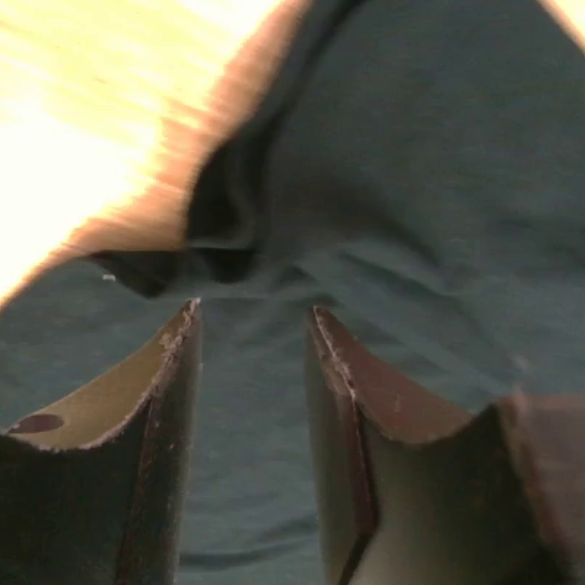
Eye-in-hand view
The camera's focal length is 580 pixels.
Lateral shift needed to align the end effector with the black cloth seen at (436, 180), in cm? right 6.1
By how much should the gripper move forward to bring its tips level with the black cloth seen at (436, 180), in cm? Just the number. 5.8
